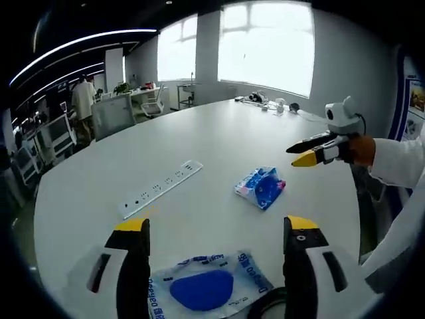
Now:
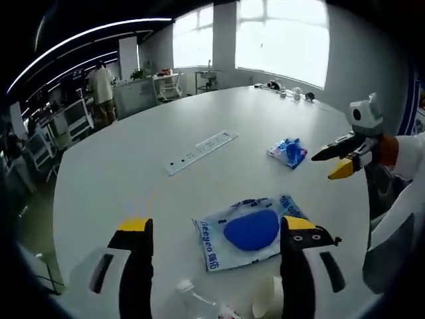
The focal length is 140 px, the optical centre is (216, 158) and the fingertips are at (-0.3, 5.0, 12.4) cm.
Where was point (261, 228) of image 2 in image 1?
[211, 290]
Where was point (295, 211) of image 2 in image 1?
[255, 273]
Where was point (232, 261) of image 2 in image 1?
[180, 317]
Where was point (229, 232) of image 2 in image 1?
[175, 291]
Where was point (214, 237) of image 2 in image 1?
[160, 294]
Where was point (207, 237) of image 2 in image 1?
[152, 294]
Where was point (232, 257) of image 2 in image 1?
[180, 314]
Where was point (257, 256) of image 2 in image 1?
[205, 316]
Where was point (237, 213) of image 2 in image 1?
[185, 271]
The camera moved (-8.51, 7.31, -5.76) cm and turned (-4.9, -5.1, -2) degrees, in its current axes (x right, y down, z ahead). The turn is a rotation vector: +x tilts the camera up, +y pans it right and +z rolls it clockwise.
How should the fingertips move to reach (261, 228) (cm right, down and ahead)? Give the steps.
In image 1: (211, 290)
Lens distortion: too large to triangulate
Depth ≈ 22.8 cm
Right of the camera ≈ 8.4 cm
Down from the camera ≈ 13.0 cm
Offset = (right, down, depth) - fingertips = (8.4, 13.0, 22.8) - (-0.3, 5.0, 12.4) = (8.7, 8.0, 10.4) cm
Would closing now pinch that exact spot? no
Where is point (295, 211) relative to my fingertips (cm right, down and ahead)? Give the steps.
In image 1: (255, 273)
Lens distortion: too large to triangulate
Depth ≈ 23.8 cm
Right of the camera ≈ 15.9 cm
Down from the camera ≈ 10.7 cm
Offset = (right, down, depth) - fingertips = (15.9, 10.7, 23.8) - (-0.3, 5.0, 12.4) = (16.2, 5.7, 11.4) cm
Would closing now pinch that exact spot? no
